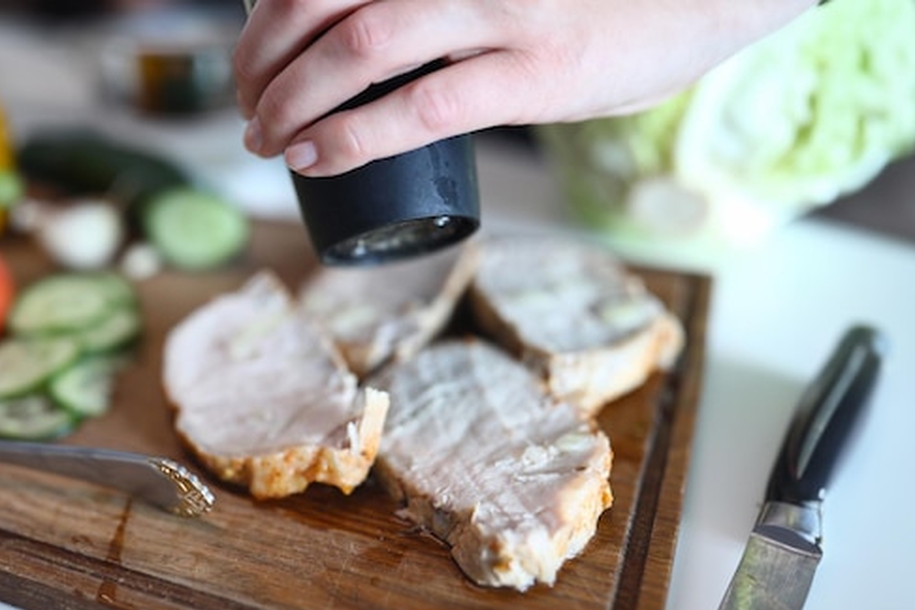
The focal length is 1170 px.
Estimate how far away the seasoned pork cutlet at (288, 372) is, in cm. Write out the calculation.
Edge pixels: (189, 315), (354, 489)
Actual span ≈ 8.4 cm
Span in the image = √((354 − 189)² + (489 − 315)²) = 240 px
Distance from the camera = focal length × actual span / span in the image = 1170 × 8.4 / 240 = 41.0 cm
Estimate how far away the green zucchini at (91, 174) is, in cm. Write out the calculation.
Edge pixels: (16, 149), (187, 183)
Actual span ≈ 8.8 cm
Span in the image = √((187 − 16)² + (183 − 149)²) = 174 px
Distance from the camera = focal length × actual span / span in the image = 1170 × 8.8 / 174 = 59.2 cm
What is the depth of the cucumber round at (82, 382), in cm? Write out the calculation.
Edge pixels: (47, 391), (126, 357)
Actual span ≈ 3.3 cm
Span in the image = √((126 − 47)² + (391 − 357)²) = 86 px
Distance from the camera = focal length × actual span / span in the image = 1170 × 3.3 / 86 = 44.9 cm
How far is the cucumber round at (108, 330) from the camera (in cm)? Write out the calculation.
Edge pixels: (80, 350), (139, 315)
Actual span ≈ 2.8 cm
Span in the image = √((139 − 80)² + (350 − 315)²) = 69 px
Distance from the camera = focal length × actual span / span in the image = 1170 × 2.8 / 69 = 47.5 cm
